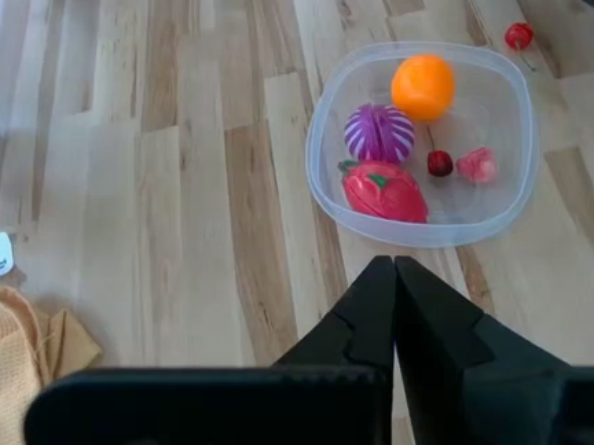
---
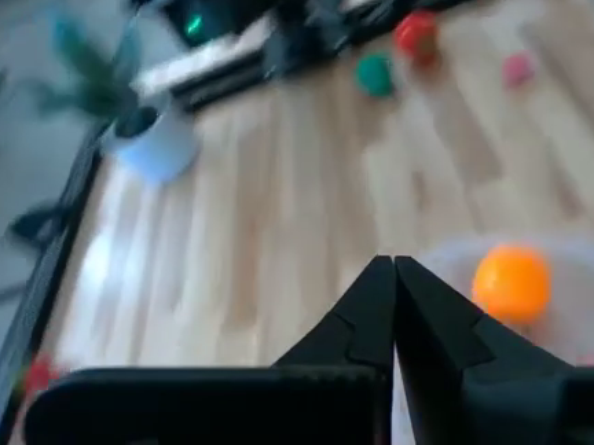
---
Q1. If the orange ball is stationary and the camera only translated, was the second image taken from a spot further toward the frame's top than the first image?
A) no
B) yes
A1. B

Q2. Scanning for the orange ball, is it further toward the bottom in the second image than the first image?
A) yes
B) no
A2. A

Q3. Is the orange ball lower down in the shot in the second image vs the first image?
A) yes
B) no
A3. A

